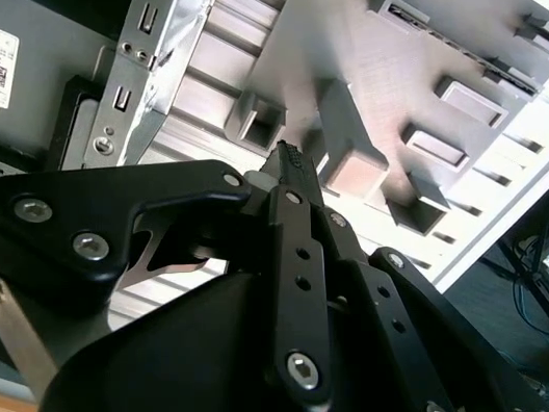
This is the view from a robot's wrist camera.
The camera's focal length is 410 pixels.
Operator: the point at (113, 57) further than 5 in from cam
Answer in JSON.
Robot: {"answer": true}
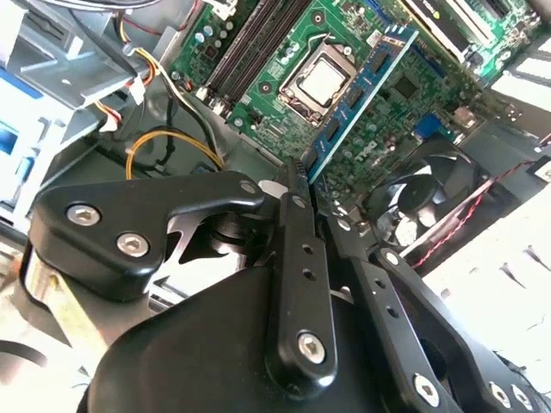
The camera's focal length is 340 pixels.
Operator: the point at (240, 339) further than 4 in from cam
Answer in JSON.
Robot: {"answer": false}
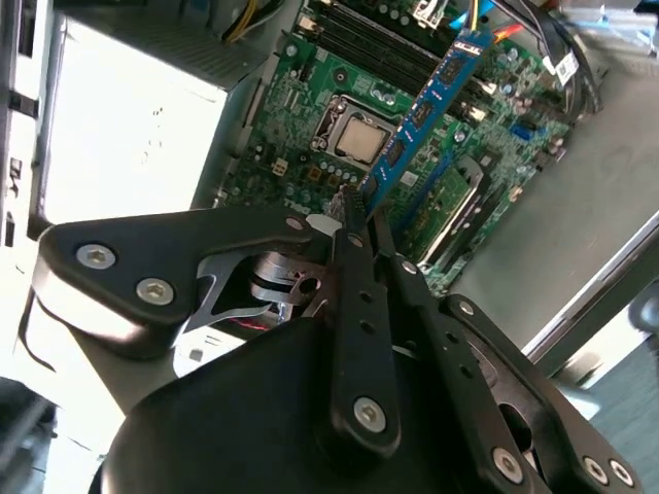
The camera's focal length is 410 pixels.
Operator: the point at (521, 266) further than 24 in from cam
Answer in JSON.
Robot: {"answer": false}
